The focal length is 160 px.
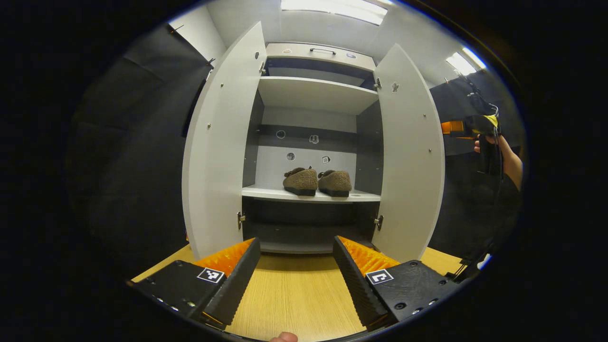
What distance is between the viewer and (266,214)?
693 millimetres

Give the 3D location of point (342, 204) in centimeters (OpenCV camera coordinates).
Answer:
(19.8, 18.2, 72.3)

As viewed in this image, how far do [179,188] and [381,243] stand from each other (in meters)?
1.069

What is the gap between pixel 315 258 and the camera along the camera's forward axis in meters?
0.535

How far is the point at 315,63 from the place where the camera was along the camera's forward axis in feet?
1.608

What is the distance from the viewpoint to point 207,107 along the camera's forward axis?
0.633 feet

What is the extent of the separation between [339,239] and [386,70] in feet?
2.026

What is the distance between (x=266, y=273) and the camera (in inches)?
15.89

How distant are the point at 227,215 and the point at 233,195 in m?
0.065

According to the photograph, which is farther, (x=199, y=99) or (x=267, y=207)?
(x=267, y=207)

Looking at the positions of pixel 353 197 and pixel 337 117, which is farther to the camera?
pixel 337 117

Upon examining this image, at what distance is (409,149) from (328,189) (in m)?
0.284

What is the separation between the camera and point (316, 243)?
19.55 inches

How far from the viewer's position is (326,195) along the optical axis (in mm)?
464

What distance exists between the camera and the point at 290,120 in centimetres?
69.4

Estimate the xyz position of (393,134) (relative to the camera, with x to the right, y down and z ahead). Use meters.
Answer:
(0.284, -0.136, 0.402)

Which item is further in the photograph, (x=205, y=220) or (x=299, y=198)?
(x=299, y=198)

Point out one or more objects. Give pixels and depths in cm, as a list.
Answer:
- cabinet shelf (266, 193): 43.9 cm
